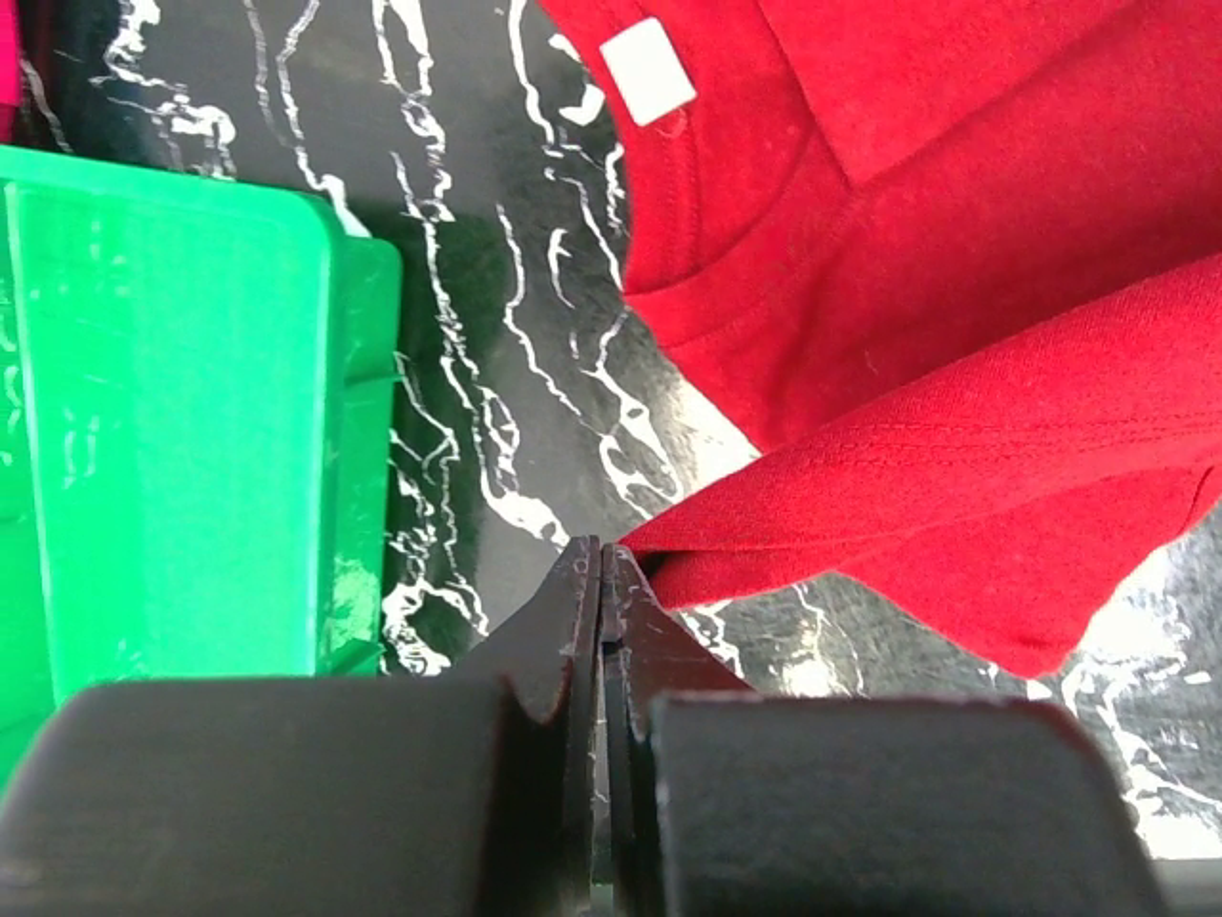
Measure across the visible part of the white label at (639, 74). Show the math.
True size ≈ 2.1 cm
Edges: (618, 86), (677, 55)
Size in pixels = sqrt((677 - 618)^2 + (86 - 55)^2) = 67 px
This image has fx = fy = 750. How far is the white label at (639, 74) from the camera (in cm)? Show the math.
Depth = focal length * true size / size in pixels = 750 * 2.1 / 67 = 23.5 cm
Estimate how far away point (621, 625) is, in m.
0.10
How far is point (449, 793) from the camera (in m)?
0.03
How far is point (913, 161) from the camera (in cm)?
22.2
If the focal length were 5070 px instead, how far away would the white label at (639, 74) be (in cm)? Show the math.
Depth = focal length * true size / size in pixels = 5070 * 2.1 / 67 = 158.9 cm
